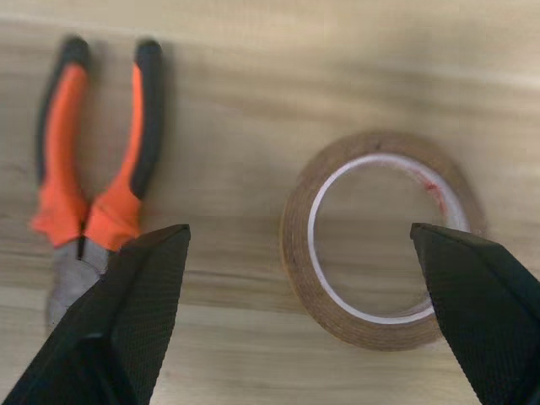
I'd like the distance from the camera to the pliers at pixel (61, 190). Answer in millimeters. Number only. 128
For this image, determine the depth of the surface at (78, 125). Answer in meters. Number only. 0.142
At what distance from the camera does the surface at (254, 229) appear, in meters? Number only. 0.145
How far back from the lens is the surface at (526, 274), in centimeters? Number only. 6.6
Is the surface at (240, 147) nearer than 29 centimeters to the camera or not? Yes.
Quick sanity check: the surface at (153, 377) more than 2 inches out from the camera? Yes.
